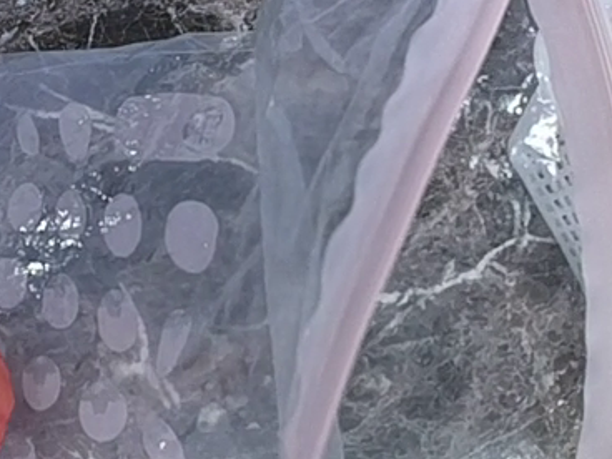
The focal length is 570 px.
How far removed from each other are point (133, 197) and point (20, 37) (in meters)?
0.122

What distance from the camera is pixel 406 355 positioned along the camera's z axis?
320 millimetres

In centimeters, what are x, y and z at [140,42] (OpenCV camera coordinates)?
(-9.7, -11.0, 31.4)

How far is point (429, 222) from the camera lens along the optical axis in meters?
0.332

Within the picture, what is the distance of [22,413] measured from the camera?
0.264 meters

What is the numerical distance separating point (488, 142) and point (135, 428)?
0.271m

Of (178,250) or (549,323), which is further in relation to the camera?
(549,323)

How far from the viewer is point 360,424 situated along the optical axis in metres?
0.305

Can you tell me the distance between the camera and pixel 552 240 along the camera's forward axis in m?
0.352

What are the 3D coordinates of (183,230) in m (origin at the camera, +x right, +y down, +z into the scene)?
(-0.066, 0.001, 0.306)

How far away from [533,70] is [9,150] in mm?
343

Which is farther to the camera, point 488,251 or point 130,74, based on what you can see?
point 488,251

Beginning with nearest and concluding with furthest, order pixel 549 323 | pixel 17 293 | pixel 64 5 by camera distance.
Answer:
pixel 17 293, pixel 64 5, pixel 549 323

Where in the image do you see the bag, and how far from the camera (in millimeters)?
(90,298), 290 millimeters

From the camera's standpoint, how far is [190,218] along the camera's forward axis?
0.308 metres

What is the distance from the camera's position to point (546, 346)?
1.113 ft

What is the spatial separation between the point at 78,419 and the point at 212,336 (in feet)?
0.280

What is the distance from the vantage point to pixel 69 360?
0.915 feet
